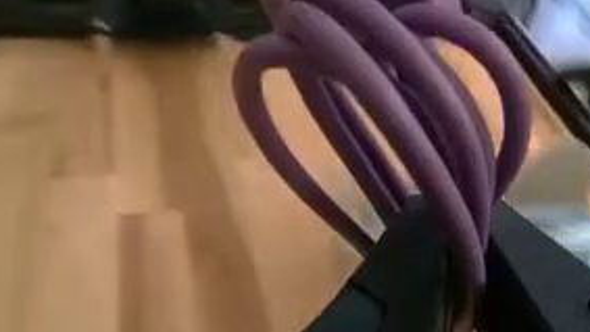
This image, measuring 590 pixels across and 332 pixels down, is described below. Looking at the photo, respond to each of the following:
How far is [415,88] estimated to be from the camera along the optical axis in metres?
0.084

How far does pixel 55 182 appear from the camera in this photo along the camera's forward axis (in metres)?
0.509

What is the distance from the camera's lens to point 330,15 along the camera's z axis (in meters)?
0.081

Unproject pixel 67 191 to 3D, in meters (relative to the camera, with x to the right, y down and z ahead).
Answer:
(-0.156, 0.016, 0.505)

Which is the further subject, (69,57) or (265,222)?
(69,57)

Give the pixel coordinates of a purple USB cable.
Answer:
[388, 97]

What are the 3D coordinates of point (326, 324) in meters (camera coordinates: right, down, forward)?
(0.003, 0.015, 0.067)

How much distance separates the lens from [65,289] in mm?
446

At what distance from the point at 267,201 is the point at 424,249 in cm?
43.4

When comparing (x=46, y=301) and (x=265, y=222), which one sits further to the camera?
(x=265, y=222)

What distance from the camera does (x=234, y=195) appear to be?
0.517m

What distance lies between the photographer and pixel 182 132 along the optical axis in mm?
561

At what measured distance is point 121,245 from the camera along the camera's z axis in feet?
1.554

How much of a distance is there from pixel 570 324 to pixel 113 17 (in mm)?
614

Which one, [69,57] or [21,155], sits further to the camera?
[69,57]

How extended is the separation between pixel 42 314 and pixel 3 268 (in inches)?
1.75

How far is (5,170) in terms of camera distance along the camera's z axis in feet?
1.680

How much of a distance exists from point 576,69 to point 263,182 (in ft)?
1.140
